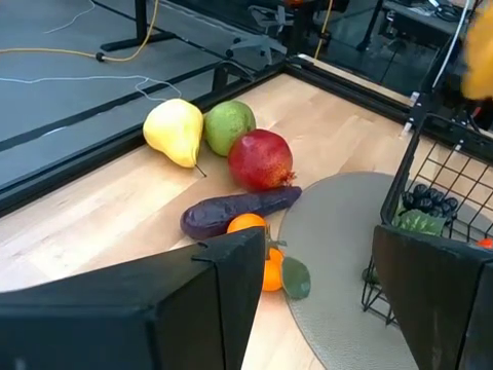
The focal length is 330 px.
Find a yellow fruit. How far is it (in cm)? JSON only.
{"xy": [174, 124], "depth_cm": 44.3}
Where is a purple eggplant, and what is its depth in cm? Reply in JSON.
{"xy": [207, 217], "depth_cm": 37.2}
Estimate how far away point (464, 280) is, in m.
0.061
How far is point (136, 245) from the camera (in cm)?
35.4
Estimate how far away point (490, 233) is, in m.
0.531
